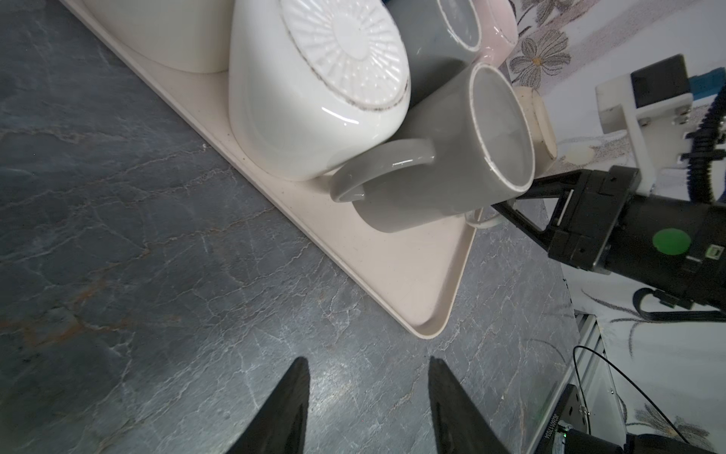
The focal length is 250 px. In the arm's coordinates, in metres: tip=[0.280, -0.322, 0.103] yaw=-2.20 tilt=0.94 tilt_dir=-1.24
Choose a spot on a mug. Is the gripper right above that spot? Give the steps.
Mug: pixel (455, 163)
Spot straight below the gripper: (283, 338)
Offset right in the image: about 0.044 m
Offset up in the image: about 0.087 m
Image right, in the arm's axes = (cos(yaw), sin(yaw)) = (cos(-2.20), sin(-2.20)) = (-0.589, -0.808)
Image up, in the arm's axes = (-sin(yaw), cos(yaw)) = (0.808, -0.589)
Move = offset right * image right + offset up * image up = 0.044 * (-0.589, -0.808) + 0.087 * (0.808, -0.589) = (0.044, -0.087) m
Target = tip + move = (0.280, -0.322) + (0.044, -0.087) = (0.324, -0.409) m
Length of the move = sqrt(0.044^2 + (-0.087)^2) = 0.097 m
Lined up (within 0.02 m)? 0.097 >= 0.02, so no
